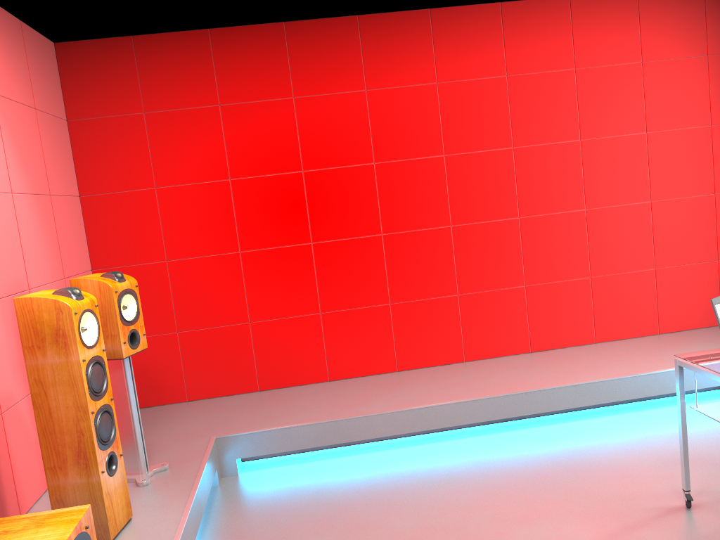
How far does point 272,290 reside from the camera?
4361 millimetres

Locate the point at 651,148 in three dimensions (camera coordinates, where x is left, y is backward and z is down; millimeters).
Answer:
(-2119, -4534, -882)

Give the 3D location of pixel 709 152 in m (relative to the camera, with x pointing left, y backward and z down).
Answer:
(-2.57, -4.58, -0.87)

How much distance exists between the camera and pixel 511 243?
450 centimetres

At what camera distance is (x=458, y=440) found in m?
3.79

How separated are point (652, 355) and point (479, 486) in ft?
5.84

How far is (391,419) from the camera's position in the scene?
3712 millimetres

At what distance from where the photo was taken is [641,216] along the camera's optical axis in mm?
4578

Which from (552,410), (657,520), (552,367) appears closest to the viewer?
(657,520)

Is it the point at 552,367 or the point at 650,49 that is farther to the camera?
the point at 650,49

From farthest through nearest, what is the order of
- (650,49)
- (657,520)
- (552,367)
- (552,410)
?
1. (650,49)
2. (552,367)
3. (552,410)
4. (657,520)

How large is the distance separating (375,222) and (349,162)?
1.49ft

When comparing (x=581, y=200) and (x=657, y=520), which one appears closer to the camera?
(x=657, y=520)

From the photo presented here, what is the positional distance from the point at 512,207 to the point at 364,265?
114 centimetres

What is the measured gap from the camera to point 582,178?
450 centimetres

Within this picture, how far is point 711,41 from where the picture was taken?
450 cm

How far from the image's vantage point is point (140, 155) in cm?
418

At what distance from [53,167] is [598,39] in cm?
374

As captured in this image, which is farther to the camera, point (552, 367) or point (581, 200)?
point (581, 200)

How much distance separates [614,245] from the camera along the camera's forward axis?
4.58 metres

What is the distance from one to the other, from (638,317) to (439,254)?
1.60 m

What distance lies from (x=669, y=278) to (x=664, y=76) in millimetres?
1474

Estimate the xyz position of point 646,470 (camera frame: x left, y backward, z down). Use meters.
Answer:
(-1.44, -3.14, 1.01)
